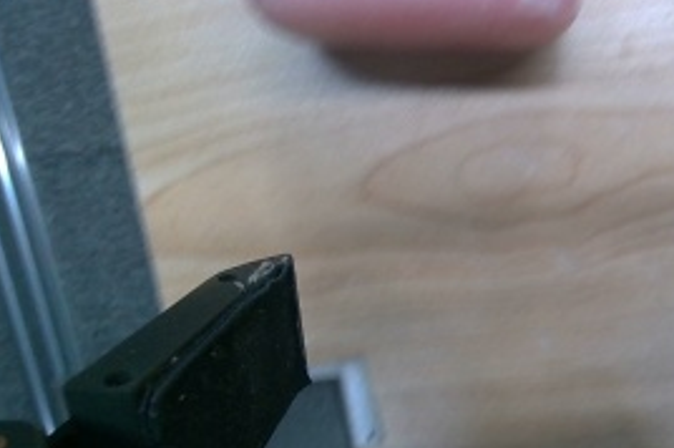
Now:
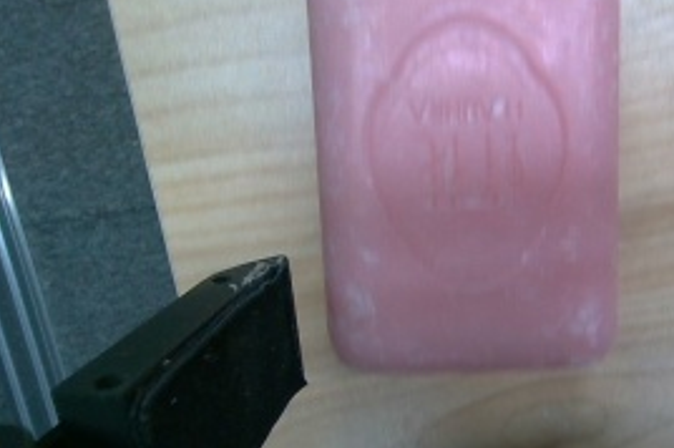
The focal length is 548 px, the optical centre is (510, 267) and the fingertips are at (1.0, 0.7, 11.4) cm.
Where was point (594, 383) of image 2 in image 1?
[563, 120]
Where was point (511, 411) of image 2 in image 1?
[470, 150]
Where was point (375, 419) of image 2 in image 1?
[313, 154]
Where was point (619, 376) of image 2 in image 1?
[592, 114]
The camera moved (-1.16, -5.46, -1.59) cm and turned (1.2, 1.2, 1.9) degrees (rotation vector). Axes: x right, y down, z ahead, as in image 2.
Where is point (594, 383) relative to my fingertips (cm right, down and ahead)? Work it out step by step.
In image 1: (563, 120)
Lens distortion: small
Without the rotation = (563, 120) rotated by (-1.2, -1.2, -1.9) degrees = (547, 131)
Disparity in y = 131 − 383 = -252 px
Pixels from centre = 131 − 267 = -136 px
Depth = (focal length × move down − pixels from centre × move ahead) ÷ disparity = (548 × (-5.46) − (-136) × (-1.59)) ÷ (-252) = (-2992.08 − 216.24) ÷ (-252) = -3208.32 ÷ (-252) = 12.7 cm
Right of the camera = (x − centre x) × depth ÷ focal length = (594 − 510) × 12.7 ÷ 548 = 1.9 cm
Down from the camera = (y − centre y) × depth ÷ focal length = (383 − 267) × 12.7 ÷ 548 = 2.7 cm
Offset = (right, down, depth) − fingertips = (1.9, 2.7, 12.7) − (1.0, 0.7, 11.4) = (0.9, 2.0, 1.3) cm
Between the fingers? no
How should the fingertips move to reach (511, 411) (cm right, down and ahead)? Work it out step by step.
In image 1: (470, 150)
Lens distortion: small
Without the rotation = (470, 150) rotated by (-1.2, -1.2, -1.9) degrees = (455, 163)
Disparity in y = 163 − 411 = -248 px
Pixels from centre = 163 − 267 = -104 px
Depth = (focal length × move down − pixels from centre × move ahead) ÷ disparity = (548 × (-5.46) − (-104) × (-1.59)) ÷ (-248) = (-2992.08 − 165.36) ÷ (-248) = -3157.44 ÷ (-248) = 12.7 cm
Right of the camera = (x − centre x) × depth ÷ focal length = (511 − 510) × 12.7 ÷ 548 = 0.0 cm
Down from the camera = (y − centre y) × depth ÷ focal length = (411 − 267) × 12.7 ÷ 548 = 3.3 cm
Offset = (right, down, depth) − fingertips = (0.0, 3.3, 12.7) − (1.0, 0.7, 11.4) = (-1.0, 2.6, 1.3) cm
Between the fingers? no
